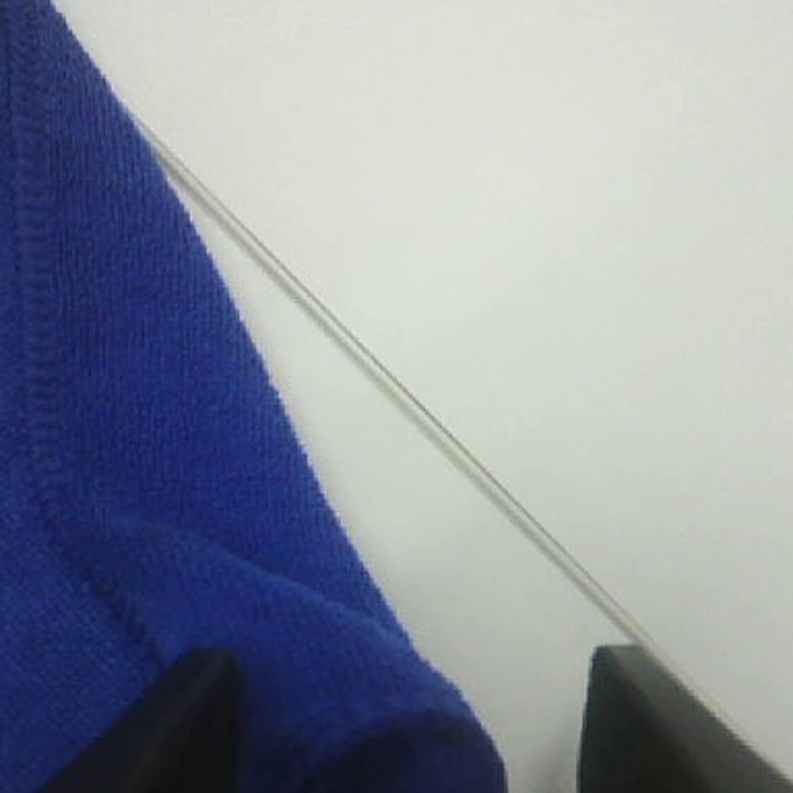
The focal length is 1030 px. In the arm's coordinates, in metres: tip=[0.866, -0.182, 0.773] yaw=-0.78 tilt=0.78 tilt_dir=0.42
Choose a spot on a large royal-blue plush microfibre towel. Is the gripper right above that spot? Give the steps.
Large royal-blue plush microfibre towel: pixel (29, 480)
Where the gripper would land: (303, 751)
Error right in the picture: about -0.044 m
Error up in the picture: about 0.039 m
Picture right, in the arm's axes = (cos(yaw), sin(yaw)) = (cos(-0.78), sin(-0.78)) = (0.711, -0.703)
Picture up, in the arm's axes = (-sin(yaw), cos(yaw)) = (0.703, 0.711)
Move = error right * picture right + error up * picture up = -0.044 * (0.711, -0.703) + 0.039 * (0.703, 0.711) = (-0.004, 0.059) m
Goal = tip + move = (0.866, -0.182) + (-0.004, 0.059) = (0.862, -0.123) m
Length of the move = sqrt((-0.004)^2 + 0.059^2) = 0.059 m
Lined up (within 0.02 m)? 0.059 >= 0.02, so no
